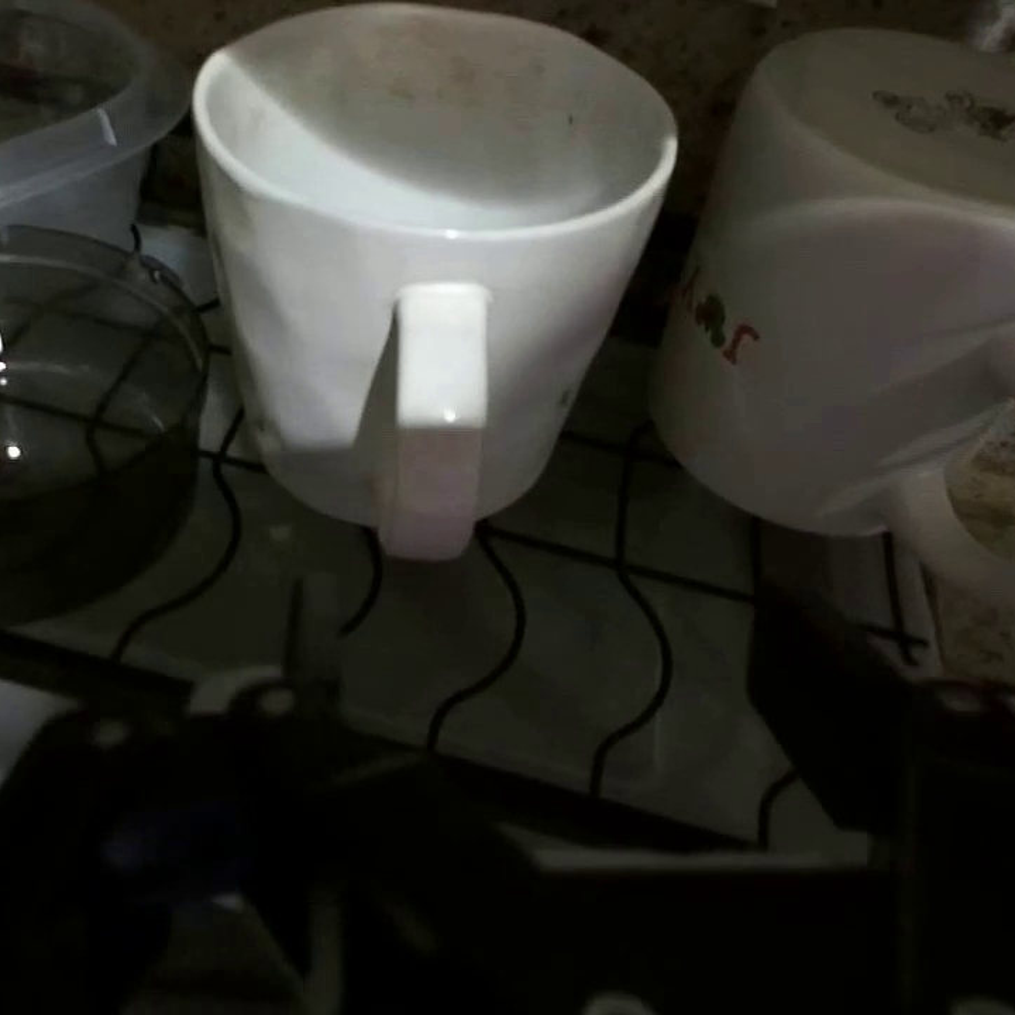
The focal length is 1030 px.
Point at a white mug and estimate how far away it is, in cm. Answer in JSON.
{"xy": [439, 145], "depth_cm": 26.8}
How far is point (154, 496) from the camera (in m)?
0.24
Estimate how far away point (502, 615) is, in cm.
25.8
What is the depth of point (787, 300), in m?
0.25
